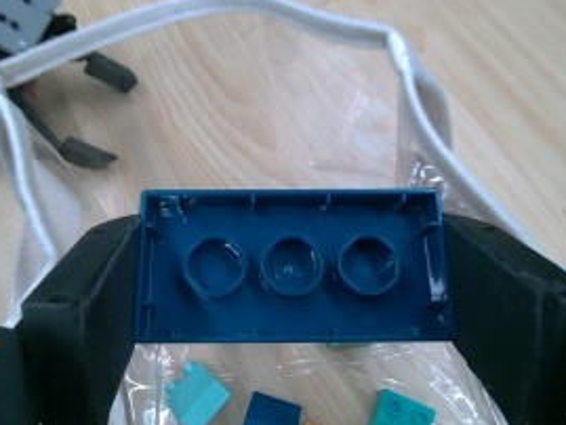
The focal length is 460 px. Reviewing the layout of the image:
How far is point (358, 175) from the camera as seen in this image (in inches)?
14.18

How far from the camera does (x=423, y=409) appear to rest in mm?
279

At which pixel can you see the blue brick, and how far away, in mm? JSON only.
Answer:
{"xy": [289, 266], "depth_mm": 85}

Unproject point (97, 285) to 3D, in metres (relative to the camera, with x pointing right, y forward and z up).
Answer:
(-0.027, 0.066, -0.011)

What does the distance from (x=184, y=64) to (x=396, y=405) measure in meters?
0.315

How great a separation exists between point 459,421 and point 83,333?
11.66 inches

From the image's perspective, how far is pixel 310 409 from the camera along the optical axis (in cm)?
29.6

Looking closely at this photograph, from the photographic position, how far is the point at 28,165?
0.491ft

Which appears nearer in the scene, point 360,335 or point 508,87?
point 360,335

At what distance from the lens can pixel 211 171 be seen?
1.175ft

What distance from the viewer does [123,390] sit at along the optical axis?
0.295 meters

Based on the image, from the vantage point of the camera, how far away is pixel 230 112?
37.9 cm

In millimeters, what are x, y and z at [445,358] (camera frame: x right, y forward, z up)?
(106, 310, -96)

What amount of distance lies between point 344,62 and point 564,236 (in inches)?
8.62

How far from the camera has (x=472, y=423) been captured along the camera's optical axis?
29.6 centimetres

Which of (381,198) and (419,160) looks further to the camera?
(419,160)

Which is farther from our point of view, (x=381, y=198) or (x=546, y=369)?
(x=381, y=198)

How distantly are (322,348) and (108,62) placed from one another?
10.89 inches
